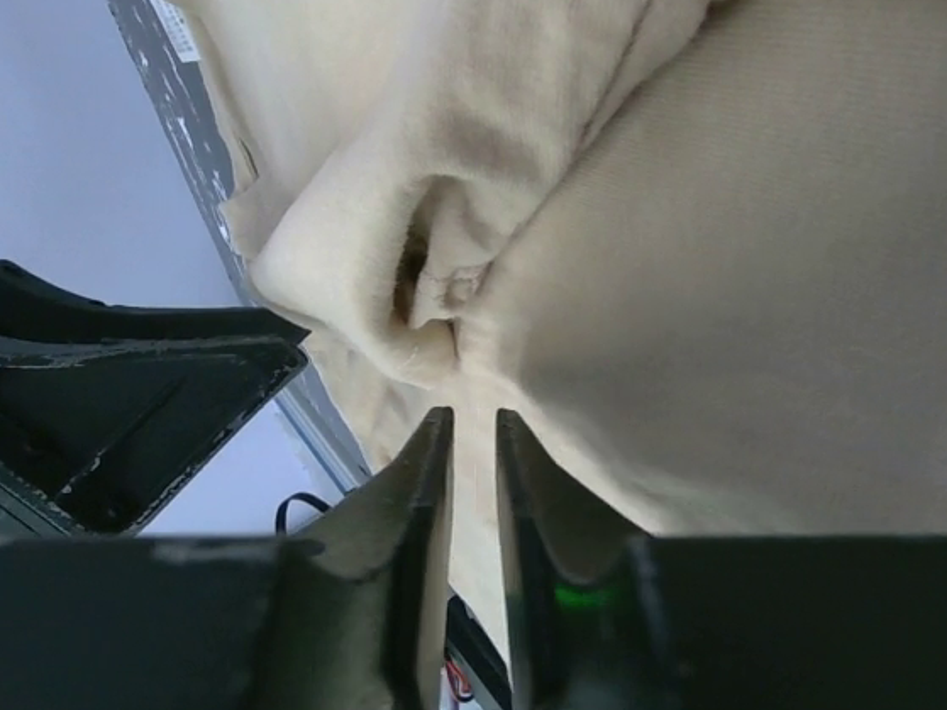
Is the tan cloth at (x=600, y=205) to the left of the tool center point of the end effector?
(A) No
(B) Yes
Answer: A
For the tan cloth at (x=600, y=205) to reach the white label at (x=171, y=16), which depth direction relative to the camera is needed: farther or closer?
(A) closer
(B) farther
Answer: B
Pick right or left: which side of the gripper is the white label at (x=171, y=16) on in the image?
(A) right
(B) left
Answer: B
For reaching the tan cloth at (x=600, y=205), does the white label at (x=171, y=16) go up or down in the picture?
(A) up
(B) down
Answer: B
